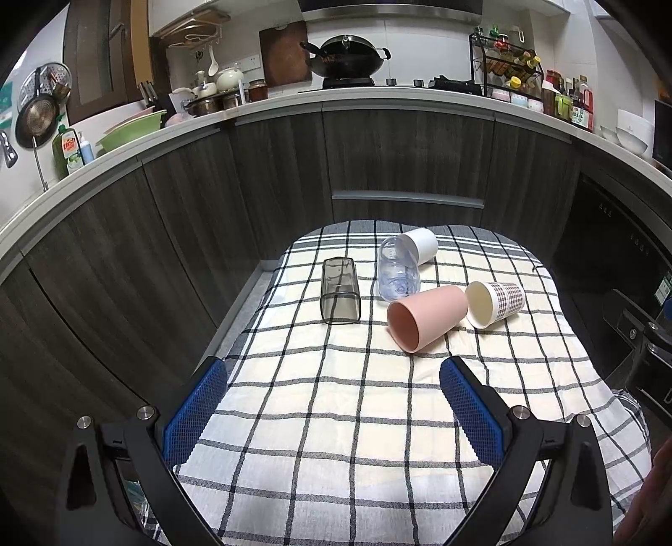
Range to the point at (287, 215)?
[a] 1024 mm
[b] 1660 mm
a
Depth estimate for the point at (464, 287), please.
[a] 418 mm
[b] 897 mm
a
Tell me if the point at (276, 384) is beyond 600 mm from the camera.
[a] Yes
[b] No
b
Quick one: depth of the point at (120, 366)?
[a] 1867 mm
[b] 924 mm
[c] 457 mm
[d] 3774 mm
c
